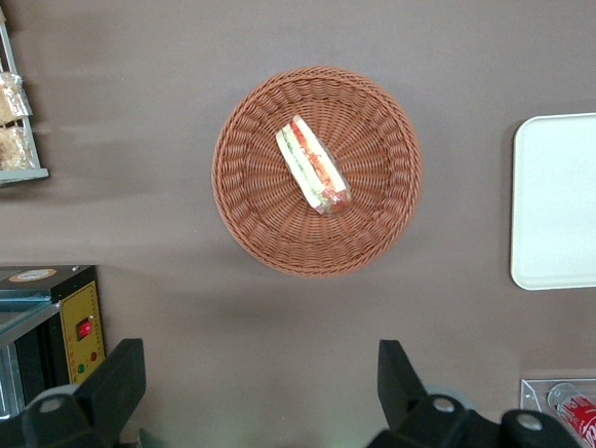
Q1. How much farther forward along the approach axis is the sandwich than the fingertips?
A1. 35.9 cm

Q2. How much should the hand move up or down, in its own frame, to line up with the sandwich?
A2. Up: 5.9 cm

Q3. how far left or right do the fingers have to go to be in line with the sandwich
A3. Right: 3.7 cm

